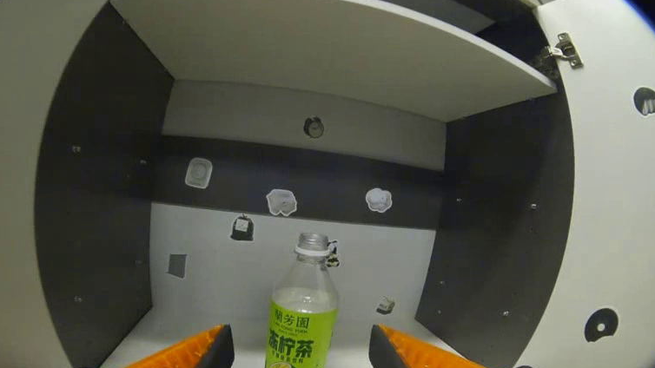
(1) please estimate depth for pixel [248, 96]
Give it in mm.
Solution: It's roughly 421 millimetres from the lens.
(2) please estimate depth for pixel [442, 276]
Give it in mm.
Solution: It's roughly 434 millimetres from the lens.
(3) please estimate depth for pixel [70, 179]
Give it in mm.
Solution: It's roughly 158 millimetres from the lens.
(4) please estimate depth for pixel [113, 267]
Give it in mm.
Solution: It's roughly 241 millimetres from the lens.
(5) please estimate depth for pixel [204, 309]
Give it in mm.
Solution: It's roughly 376 millimetres from the lens.
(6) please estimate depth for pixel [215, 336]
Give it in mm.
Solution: It's roughly 121 millimetres from the lens.
